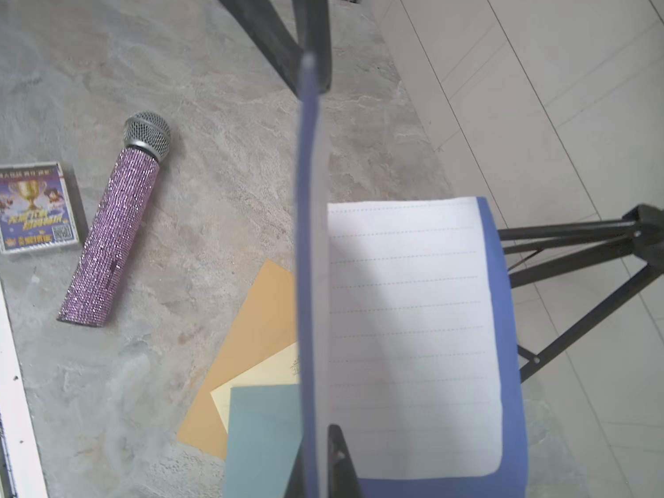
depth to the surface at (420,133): 26.8 inches
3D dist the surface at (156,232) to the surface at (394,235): 12.3 inches
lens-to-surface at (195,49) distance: 18.6 inches
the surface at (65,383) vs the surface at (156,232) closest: the surface at (65,383)
